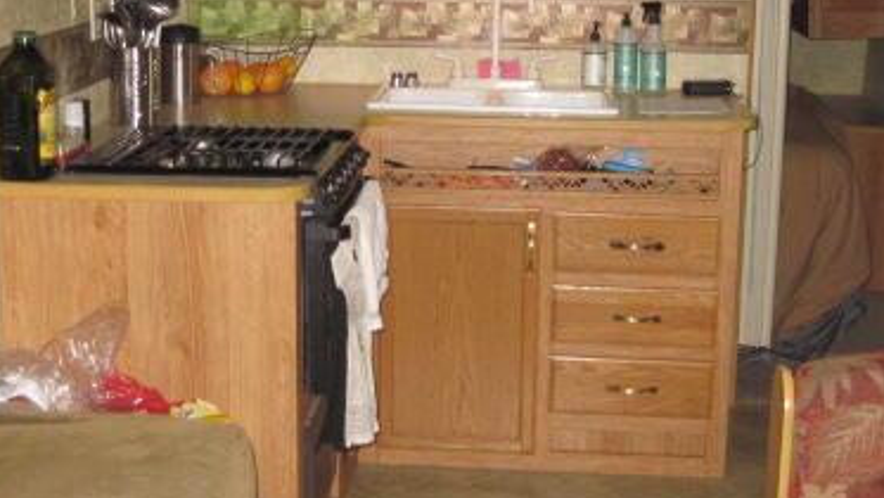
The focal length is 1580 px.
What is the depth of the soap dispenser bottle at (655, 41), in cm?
454.7
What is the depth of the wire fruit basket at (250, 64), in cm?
462.5
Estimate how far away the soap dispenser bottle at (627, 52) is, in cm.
455.5
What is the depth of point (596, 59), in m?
4.629
